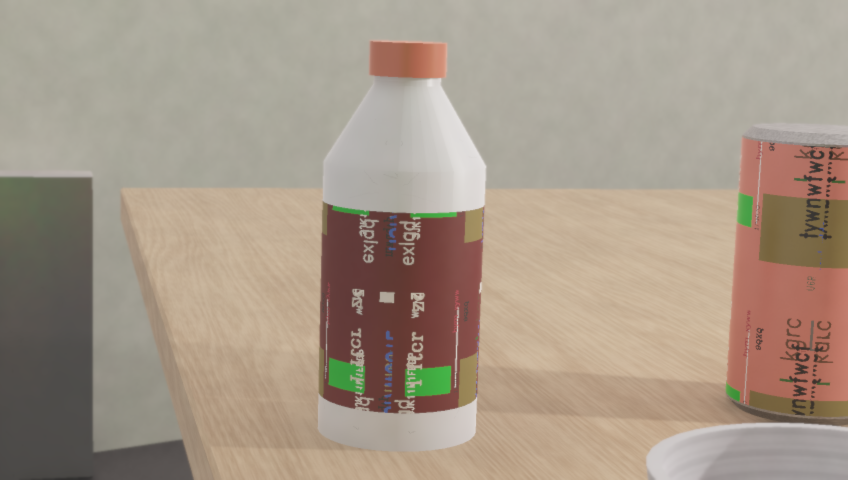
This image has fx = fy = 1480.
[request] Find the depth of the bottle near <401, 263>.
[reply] approx. 55.1 cm
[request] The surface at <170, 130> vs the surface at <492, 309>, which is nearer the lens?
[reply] the surface at <492, 309>
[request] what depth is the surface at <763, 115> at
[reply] approx. 417.2 cm
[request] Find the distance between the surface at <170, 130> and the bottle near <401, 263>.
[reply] approx. 266.2 cm
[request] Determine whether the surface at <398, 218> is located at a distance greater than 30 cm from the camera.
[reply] yep
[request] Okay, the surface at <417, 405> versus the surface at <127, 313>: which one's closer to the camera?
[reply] the surface at <417, 405>
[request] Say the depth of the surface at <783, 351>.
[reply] approx. 61.4 cm
